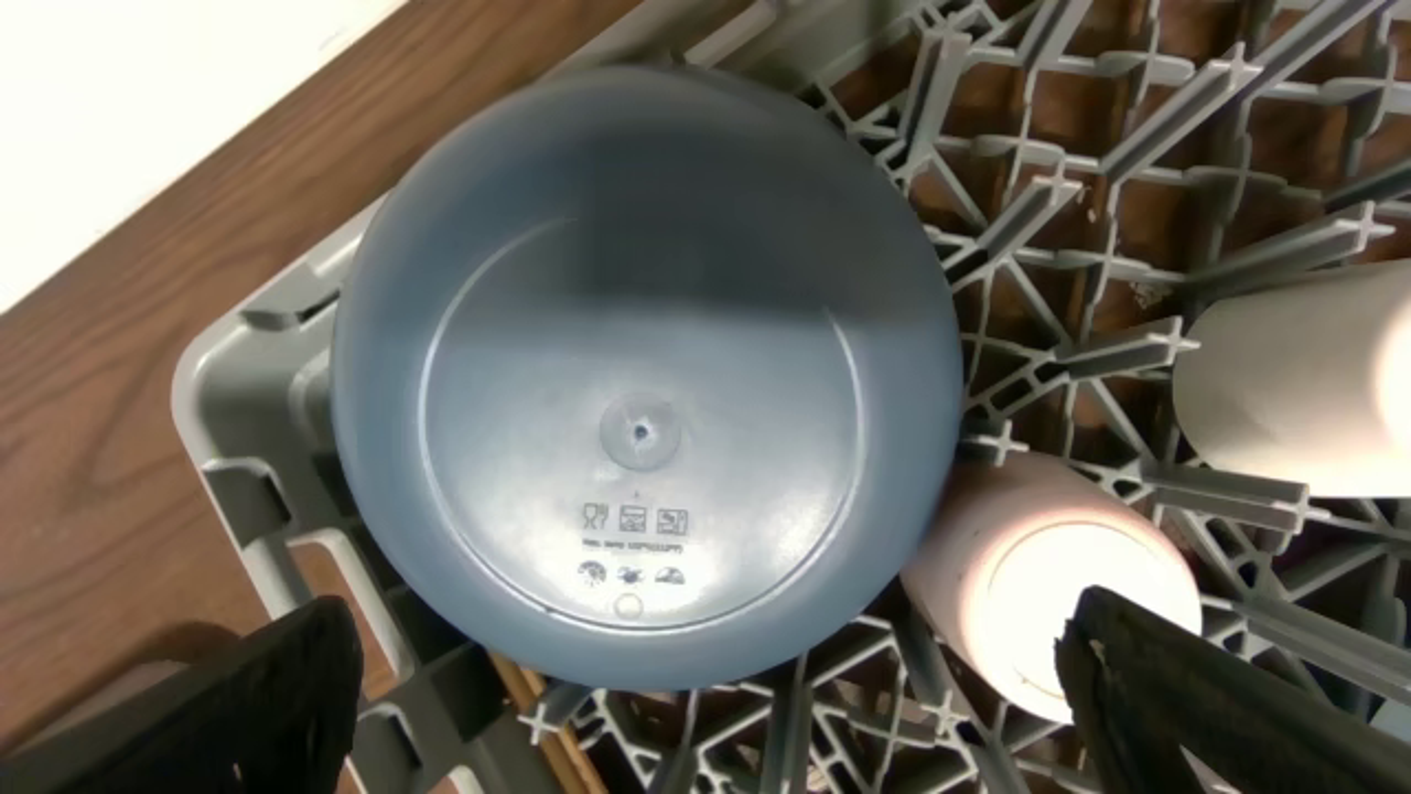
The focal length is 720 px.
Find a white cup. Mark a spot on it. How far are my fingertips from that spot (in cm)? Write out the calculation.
Where the fingertips would meet: at (697, 656), depth ≈ 9.5 cm
White cup: at (1037, 539), depth ≈ 17.8 cm
Ahead = object depth - fingertip depth = 17.8 - 9.5 = 8.3 cm
Right of the fingertips ≈ 8.5 cm
Down from the fingertips ≈ 0.2 cm
Total distance = √(ahead² + right² + down²) = √(8.3² + 8.5² + 0.2²) = 11.9 cm
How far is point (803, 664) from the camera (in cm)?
27.6
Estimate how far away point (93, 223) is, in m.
0.363
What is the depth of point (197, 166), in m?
0.358
